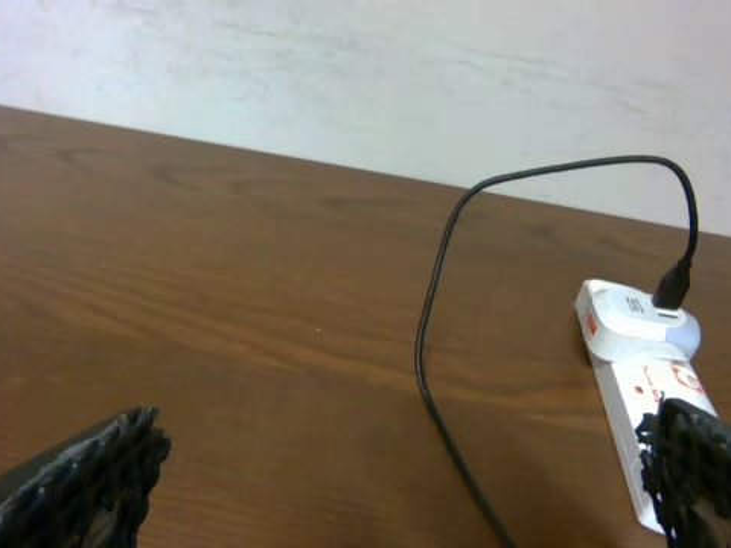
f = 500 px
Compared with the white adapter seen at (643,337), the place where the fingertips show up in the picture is lower.
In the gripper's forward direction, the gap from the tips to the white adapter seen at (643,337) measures 201 millimeters.
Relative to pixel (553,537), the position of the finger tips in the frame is higher.
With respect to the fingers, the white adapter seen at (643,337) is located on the right.
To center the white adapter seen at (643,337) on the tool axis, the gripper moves 161 millimeters right and 100 millimeters down.
